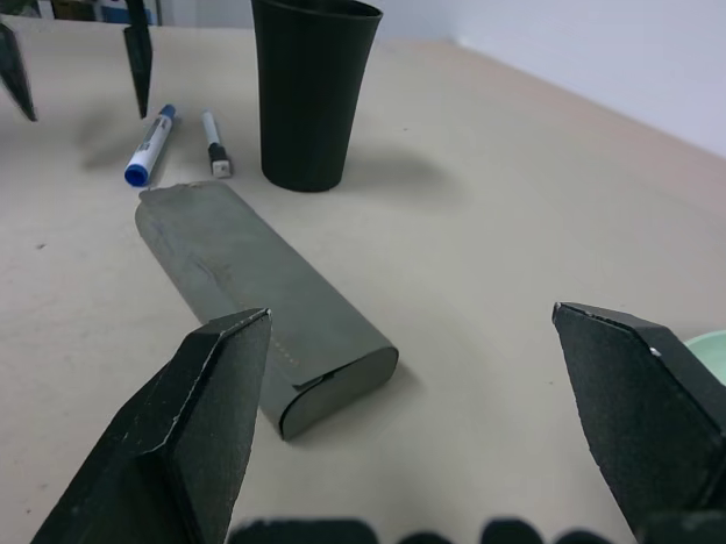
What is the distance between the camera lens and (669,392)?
6.6 centimetres

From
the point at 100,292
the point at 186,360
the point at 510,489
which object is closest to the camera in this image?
the point at 186,360

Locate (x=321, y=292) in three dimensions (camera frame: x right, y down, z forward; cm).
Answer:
(-1.7, 0.8, 19.2)

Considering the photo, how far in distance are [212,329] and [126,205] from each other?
21.5 centimetres

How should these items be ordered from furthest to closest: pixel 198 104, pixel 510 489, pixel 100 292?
pixel 198 104, pixel 100 292, pixel 510 489

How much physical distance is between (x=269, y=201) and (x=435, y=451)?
0.607 ft

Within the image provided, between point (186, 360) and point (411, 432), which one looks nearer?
point (186, 360)

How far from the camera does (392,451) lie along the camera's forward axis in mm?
167

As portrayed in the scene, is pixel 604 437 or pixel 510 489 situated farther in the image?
pixel 510 489

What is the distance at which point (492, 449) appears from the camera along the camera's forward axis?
176mm

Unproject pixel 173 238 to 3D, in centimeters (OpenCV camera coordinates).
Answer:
(-8.5, -1.5, 20.5)

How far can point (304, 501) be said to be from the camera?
0.480 ft

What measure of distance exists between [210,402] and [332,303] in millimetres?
118

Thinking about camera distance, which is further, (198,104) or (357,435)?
(198,104)

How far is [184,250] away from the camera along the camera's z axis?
200 mm

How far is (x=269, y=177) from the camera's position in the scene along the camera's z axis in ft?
1.016

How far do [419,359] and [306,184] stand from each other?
0.150 meters

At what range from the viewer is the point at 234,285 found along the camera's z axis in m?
0.186

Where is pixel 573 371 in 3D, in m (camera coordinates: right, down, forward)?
(0.043, 0.020, 0.094)

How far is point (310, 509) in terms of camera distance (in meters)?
0.144

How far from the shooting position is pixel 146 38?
298mm

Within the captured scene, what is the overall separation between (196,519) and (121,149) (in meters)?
0.305

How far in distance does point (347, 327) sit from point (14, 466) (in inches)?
4.51
